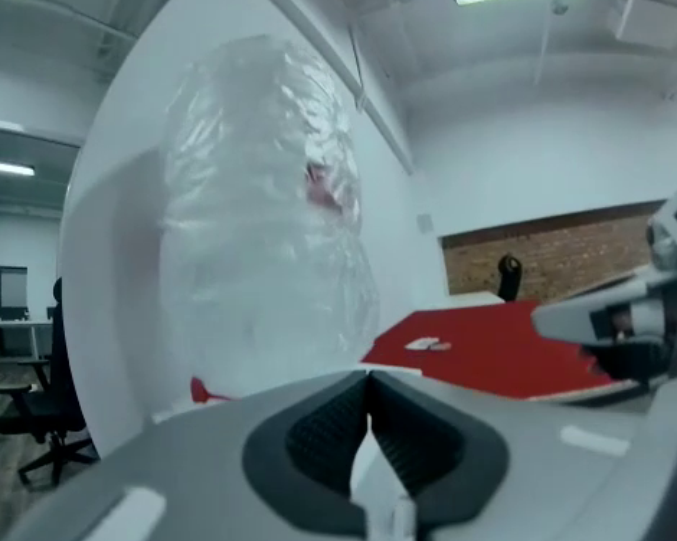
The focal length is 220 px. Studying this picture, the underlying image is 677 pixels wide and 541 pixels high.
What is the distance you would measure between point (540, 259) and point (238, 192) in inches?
97.50

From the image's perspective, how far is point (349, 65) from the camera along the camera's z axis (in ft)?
2.935

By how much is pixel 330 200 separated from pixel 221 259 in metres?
0.114

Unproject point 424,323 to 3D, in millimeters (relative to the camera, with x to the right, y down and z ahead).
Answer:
(421, 264, 1010)

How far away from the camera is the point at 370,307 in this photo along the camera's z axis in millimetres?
236

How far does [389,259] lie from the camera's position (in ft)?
3.688

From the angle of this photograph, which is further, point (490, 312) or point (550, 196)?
point (550, 196)

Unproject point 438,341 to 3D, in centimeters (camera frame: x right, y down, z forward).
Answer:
(34.2, 25.1, 68.7)

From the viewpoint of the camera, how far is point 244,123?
0.174 metres

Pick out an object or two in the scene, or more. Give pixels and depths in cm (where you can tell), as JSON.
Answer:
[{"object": "black office chair", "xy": [39, 413]}, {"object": "bottle", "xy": [262, 226], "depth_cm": 17.5}]

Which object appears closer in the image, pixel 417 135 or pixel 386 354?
pixel 386 354

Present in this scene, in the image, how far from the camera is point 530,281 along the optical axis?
5.387 feet

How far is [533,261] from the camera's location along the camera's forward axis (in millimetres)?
1629

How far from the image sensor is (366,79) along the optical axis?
1.094 metres

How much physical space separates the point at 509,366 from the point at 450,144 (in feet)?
7.442

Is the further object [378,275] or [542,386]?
[378,275]

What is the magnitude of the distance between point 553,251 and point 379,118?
6.605 ft

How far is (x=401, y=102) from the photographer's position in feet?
6.451
